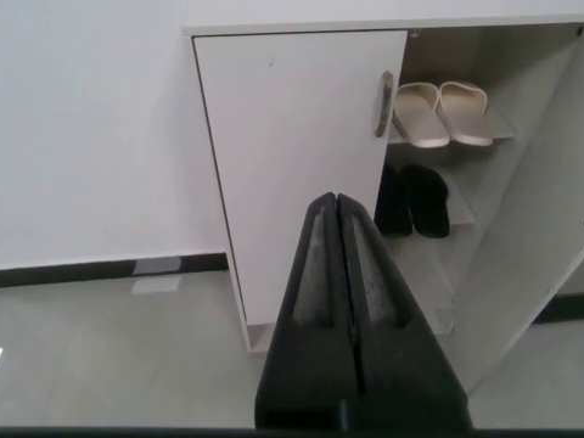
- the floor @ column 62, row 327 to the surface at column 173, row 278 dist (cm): 29
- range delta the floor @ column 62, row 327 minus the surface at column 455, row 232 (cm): 14
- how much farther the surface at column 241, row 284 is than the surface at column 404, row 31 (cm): 29
